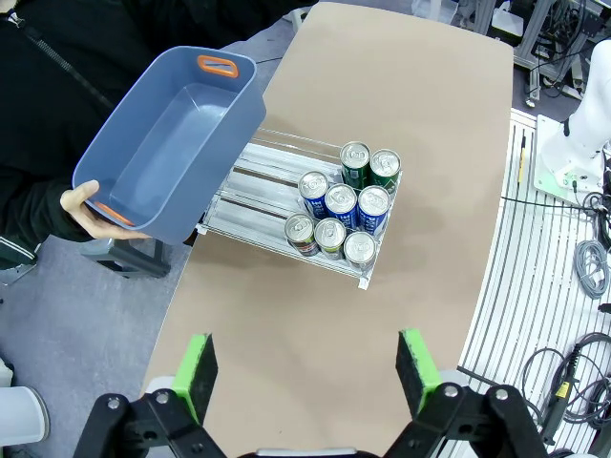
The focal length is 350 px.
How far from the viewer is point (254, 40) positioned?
6.615 ft

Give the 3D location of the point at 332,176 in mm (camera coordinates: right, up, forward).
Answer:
(52, 115, 710)

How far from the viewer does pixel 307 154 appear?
0.736m

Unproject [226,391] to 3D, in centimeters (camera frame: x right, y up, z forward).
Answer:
(-16.4, -32.4, 63.1)

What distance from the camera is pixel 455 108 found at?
0.715 meters

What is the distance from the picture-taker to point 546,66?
1537 mm

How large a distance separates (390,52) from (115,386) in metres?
1.972

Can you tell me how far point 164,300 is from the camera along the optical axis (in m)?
1.650

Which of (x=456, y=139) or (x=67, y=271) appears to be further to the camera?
(x=67, y=271)

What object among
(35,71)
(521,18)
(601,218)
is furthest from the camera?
(521,18)

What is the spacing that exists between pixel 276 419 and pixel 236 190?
48.6 cm

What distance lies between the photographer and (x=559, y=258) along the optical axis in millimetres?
712

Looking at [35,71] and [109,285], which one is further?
[109,285]

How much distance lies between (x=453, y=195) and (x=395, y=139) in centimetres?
17.4

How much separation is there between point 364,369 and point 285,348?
0.510 ft

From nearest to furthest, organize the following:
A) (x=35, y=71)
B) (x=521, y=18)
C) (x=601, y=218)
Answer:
(x=35, y=71) → (x=601, y=218) → (x=521, y=18)

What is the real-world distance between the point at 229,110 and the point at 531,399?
881 millimetres

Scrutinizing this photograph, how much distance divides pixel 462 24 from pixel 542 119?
1.457 metres

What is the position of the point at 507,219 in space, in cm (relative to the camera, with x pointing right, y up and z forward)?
(50.0, 2.8, 76.3)

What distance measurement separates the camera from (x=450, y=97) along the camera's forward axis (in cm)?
72.5

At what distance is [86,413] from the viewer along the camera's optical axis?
1512 mm

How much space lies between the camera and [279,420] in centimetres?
60.1

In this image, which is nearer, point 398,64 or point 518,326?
point 518,326
